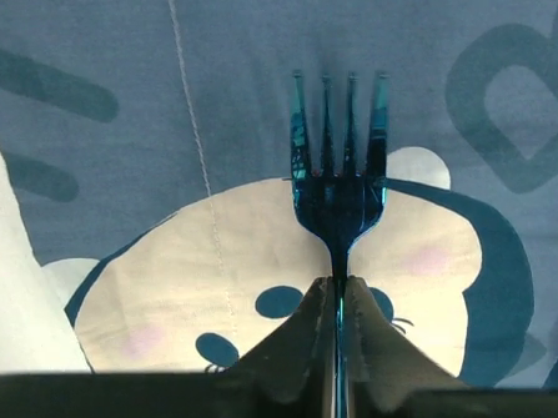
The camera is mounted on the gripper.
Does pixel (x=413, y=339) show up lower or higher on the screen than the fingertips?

Lower.

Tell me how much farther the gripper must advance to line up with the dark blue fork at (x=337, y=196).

Approx. 0.008 metres.

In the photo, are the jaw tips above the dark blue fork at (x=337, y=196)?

No.

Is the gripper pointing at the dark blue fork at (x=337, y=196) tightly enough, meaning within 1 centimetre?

No.

